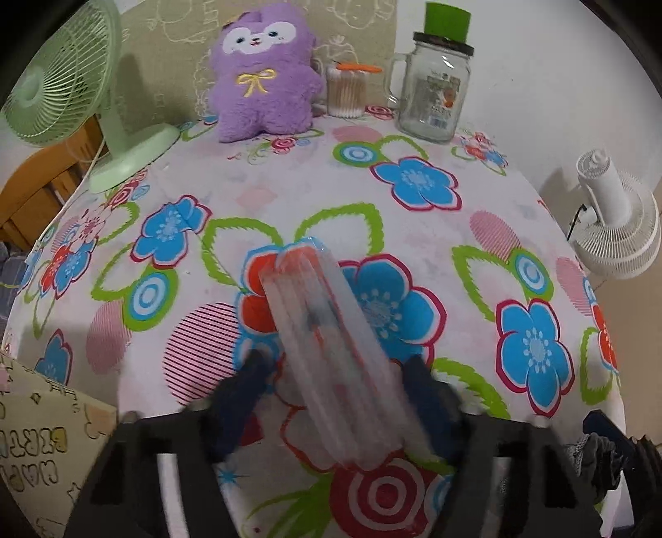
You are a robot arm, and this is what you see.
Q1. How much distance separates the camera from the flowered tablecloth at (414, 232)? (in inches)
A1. Roughly 6.7 inches.

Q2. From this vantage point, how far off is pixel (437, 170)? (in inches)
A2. Maybe 8.7 inches.

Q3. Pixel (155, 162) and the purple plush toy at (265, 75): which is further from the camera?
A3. Pixel (155, 162).

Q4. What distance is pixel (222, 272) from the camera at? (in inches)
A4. Its depth is about 5.9 inches.

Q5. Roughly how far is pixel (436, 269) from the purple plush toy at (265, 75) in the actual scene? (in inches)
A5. 10.4 inches or so.

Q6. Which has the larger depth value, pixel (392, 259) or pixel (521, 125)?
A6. Pixel (521, 125) lies farther out.

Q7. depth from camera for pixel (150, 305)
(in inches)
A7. Looks like 5.3 inches.

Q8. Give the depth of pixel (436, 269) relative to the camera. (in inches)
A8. Roughly 6.1 inches from the viewpoint.

